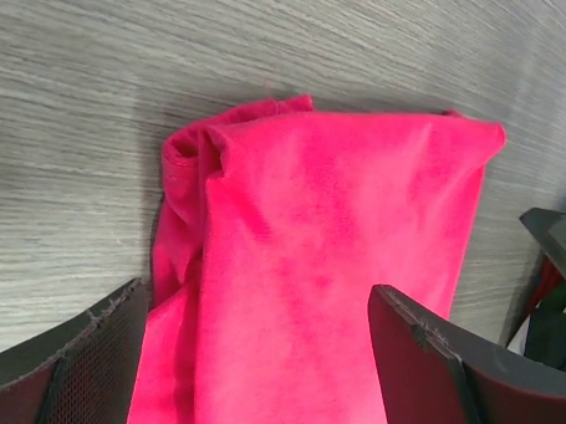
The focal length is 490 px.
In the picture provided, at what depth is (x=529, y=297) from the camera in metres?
0.50

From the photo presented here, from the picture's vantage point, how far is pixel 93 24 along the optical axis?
177mm

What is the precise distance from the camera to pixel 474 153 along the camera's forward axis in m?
0.29

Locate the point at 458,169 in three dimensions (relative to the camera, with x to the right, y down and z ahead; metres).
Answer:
(0.104, -0.025, 0.291)

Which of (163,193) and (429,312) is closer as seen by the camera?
(429,312)

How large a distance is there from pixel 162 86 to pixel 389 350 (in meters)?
0.14

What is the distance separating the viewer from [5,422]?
0.06 meters

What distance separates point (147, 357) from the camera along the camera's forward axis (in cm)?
20.9

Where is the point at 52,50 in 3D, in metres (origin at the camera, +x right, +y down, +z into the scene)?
(-0.081, -0.057, 0.170)

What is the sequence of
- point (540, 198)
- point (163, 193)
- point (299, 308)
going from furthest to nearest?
point (540, 198), point (299, 308), point (163, 193)

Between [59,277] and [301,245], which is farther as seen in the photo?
[301,245]

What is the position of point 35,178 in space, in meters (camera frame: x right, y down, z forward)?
(-0.090, -0.012, 0.175)

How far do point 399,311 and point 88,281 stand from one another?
134 millimetres

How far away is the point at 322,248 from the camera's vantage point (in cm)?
23.7

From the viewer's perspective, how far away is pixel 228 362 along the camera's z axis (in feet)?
0.70

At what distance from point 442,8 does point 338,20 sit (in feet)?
0.30

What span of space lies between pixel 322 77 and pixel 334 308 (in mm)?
119

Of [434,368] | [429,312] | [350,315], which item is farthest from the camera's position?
[350,315]

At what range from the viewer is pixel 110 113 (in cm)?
18.8

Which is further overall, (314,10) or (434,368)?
(314,10)

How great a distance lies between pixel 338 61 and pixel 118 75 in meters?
0.12

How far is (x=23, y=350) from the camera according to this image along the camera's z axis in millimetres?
88

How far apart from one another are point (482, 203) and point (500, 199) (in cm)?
3.0
